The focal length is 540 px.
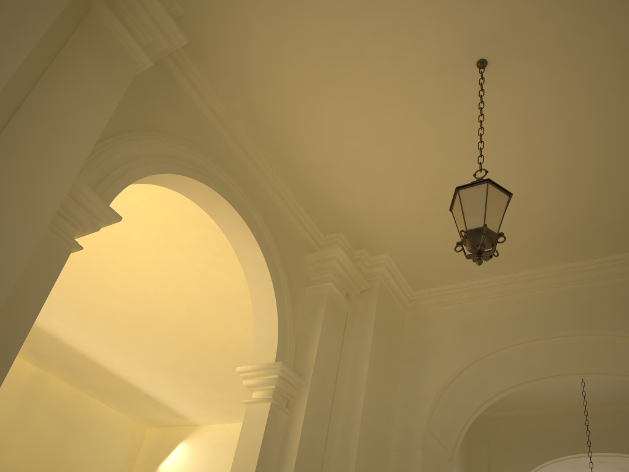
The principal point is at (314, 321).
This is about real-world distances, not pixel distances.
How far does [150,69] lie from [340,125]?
2.12 metres

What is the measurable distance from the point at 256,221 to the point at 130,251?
3.59 metres

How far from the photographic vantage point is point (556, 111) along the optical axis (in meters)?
5.61

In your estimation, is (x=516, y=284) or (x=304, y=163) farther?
(x=516, y=284)

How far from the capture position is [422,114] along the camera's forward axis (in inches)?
232

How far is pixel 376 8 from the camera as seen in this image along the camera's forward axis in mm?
5041

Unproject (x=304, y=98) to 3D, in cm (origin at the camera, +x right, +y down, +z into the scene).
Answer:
(-11, -249, 599)

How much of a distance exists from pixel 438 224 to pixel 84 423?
12.5 m

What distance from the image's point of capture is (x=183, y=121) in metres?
5.78

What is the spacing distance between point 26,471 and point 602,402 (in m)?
13.7

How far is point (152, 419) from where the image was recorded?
16609 millimetres

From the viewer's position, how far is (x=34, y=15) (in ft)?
12.1

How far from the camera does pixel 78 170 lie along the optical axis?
163 inches

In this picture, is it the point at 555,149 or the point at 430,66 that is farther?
the point at 555,149

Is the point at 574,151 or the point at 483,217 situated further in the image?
the point at 574,151

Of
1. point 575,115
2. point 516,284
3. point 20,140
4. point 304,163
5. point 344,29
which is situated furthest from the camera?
point 516,284

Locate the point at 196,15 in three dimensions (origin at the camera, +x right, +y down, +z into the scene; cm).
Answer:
(-119, -307, 539)

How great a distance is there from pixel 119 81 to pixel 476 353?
5.63 m

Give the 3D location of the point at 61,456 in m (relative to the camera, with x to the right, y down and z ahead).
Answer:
(-6.95, 3.70, 14.80)

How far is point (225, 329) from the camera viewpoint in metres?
11.0

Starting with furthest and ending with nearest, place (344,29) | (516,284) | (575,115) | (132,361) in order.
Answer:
(132,361) → (516,284) → (575,115) → (344,29)

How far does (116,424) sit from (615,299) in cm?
1415

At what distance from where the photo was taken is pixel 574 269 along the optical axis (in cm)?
745
